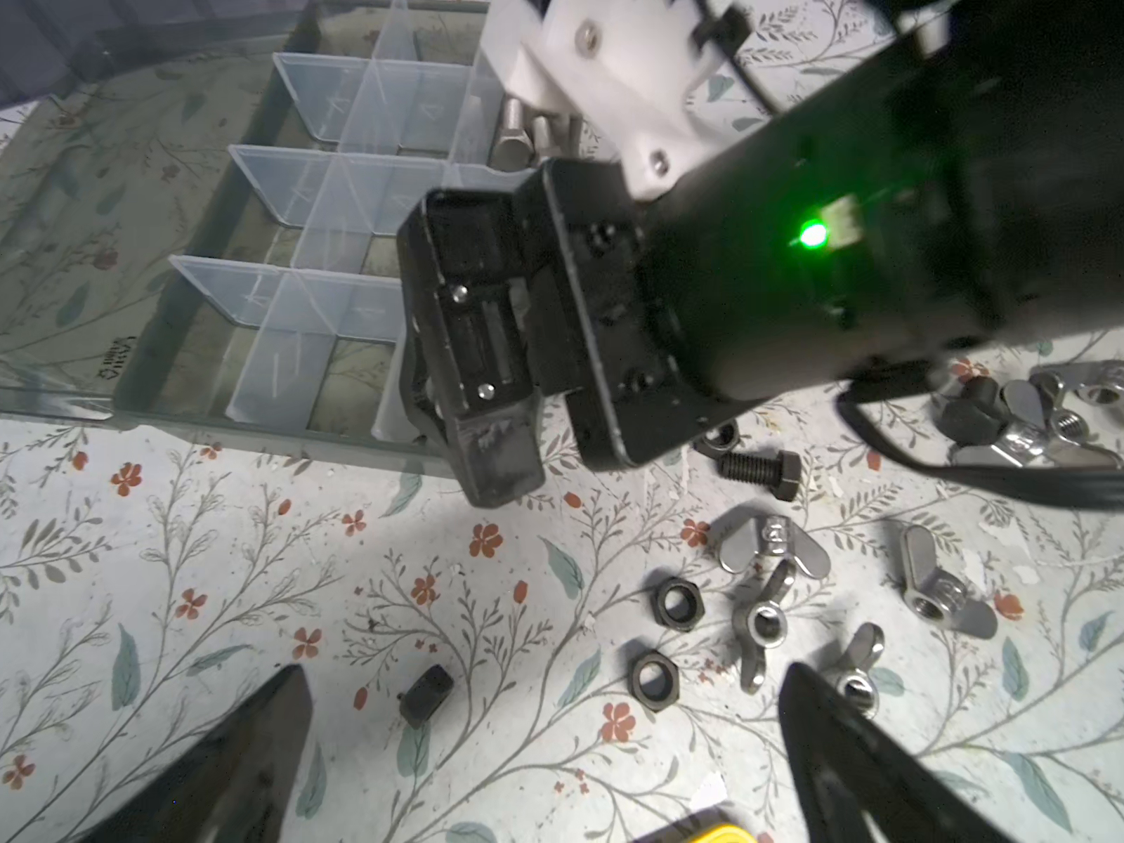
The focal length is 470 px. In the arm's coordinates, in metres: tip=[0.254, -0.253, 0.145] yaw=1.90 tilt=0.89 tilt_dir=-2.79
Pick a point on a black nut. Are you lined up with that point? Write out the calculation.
Black nut: pixel (680, 619)
Going straight down, the gripper lands at: (549, 671)
Error right in the picture ≈ 0.061 m
Error up in the picture ≈ 0.020 m
Picture right, in the arm's axes = (cos(yaw), sin(yaw)) = (cos(1.90), sin(1.90)) = (-0.323, 0.946)
Picture up, in the arm's axes = (-sin(yaw), cos(yaw)) = (-0.946, -0.323)
Move = error right × picture right + error up × picture up = 0.061 × (-0.323, 0.946) + 0.020 × (-0.946, -0.323) = (-0.039, 0.051) m
Target = tip + move = (0.254, -0.253) + (-0.039, 0.051) = (0.215, -0.202) m
Distance to move = √((-0.039)² + 0.051²) = 0.064 m
Lined up (within 0.02 m)? 0.064 ≥ 0.02, so no
